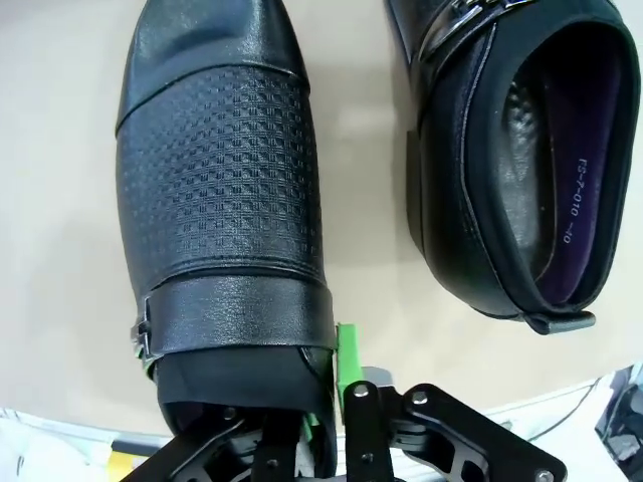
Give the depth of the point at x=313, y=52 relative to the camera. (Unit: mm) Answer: 157 millimetres or so.
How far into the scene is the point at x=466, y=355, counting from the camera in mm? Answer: About 231 millimetres from the camera.
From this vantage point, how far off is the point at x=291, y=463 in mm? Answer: That's 78 millimetres.
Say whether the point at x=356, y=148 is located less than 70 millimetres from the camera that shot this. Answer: No.
